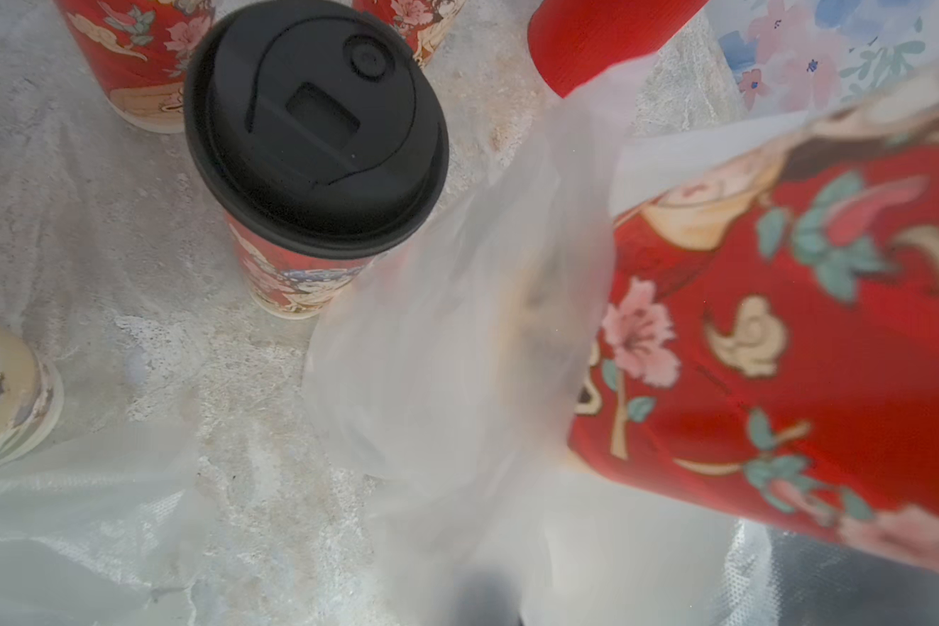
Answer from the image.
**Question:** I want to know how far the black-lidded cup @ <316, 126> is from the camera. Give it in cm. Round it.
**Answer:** 15

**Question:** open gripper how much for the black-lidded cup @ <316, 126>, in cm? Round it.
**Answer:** 8

